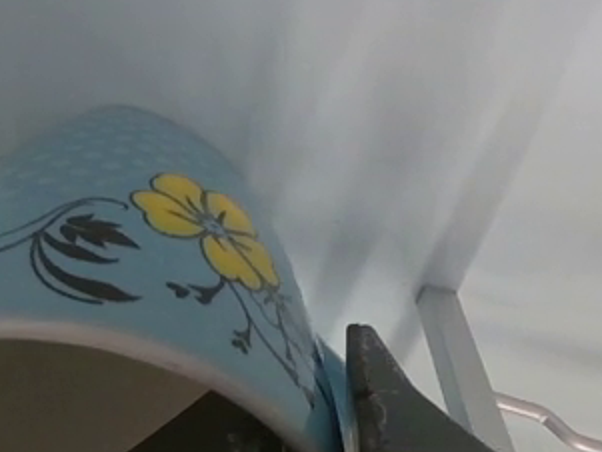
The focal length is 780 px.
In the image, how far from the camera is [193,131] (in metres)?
0.187

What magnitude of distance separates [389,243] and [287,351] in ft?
0.312

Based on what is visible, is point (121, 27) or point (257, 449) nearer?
point (257, 449)

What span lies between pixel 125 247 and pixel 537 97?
11.6cm

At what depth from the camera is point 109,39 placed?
0.175m

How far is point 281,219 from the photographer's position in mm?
199

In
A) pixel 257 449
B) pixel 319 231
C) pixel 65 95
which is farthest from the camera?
pixel 319 231

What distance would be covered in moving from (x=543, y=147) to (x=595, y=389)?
0.085 metres

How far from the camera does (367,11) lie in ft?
0.575

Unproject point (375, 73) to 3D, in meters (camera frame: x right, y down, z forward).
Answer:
(0.017, -0.035, 0.182)

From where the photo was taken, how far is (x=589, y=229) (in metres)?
0.205

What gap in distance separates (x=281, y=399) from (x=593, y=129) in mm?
124

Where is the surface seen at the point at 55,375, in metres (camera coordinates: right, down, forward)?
(-0.050, 0.030, 0.158)

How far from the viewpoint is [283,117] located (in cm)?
18.6

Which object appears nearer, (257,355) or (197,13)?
(257,355)

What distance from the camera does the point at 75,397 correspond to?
0.158 m

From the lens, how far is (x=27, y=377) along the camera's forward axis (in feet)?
0.512

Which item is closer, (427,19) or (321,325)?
(427,19)

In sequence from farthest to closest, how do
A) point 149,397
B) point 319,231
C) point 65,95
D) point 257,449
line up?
point 319,231 > point 65,95 > point 149,397 > point 257,449

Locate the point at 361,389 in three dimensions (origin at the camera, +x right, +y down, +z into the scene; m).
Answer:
(0.008, 0.022, 0.106)

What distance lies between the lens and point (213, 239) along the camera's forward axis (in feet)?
0.410

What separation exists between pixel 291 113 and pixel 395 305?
0.207 feet
